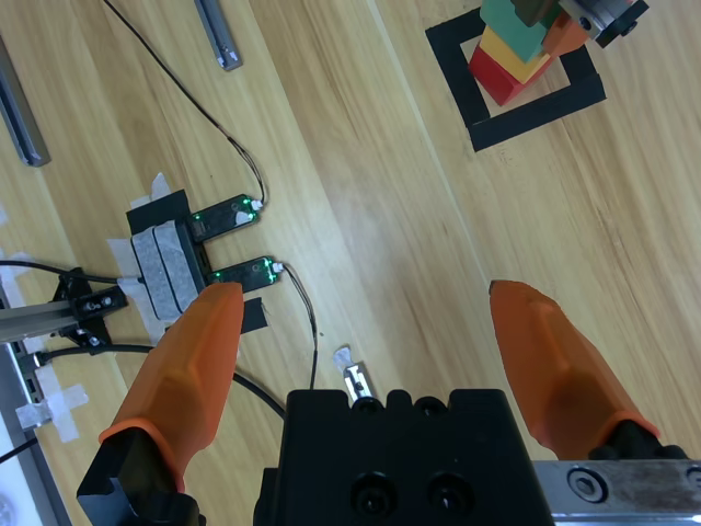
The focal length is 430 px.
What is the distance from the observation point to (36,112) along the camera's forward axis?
36.9 cm

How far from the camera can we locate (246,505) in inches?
14.39

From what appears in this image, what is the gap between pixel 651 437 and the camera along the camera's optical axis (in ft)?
0.281

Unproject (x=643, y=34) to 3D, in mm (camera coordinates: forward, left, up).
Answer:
(312, -215, 174)

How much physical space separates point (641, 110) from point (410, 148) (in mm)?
172

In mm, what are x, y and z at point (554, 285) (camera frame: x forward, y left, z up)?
(329, -157, -10)

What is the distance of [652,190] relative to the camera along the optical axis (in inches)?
12.47

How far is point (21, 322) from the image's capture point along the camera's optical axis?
29.5 centimetres

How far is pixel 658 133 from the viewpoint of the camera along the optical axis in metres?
0.314

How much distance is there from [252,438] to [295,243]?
0.169 m

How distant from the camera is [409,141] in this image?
0.336 metres

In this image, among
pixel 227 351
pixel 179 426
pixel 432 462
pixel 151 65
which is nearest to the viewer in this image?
pixel 432 462

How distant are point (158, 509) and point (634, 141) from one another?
0.371 meters

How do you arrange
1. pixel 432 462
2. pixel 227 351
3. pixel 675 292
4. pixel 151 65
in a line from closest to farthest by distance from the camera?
pixel 432 462 < pixel 227 351 < pixel 675 292 < pixel 151 65

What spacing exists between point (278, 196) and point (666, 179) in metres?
0.295

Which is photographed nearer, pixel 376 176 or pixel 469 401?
pixel 469 401

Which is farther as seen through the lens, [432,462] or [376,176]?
[376,176]

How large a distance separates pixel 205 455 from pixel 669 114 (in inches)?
17.94

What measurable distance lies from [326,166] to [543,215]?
17.3 cm

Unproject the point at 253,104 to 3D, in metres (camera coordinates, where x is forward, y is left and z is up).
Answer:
(0.348, 0.079, 0.136)

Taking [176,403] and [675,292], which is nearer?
[176,403]

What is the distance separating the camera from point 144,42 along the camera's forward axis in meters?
0.358

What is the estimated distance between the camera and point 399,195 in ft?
1.111
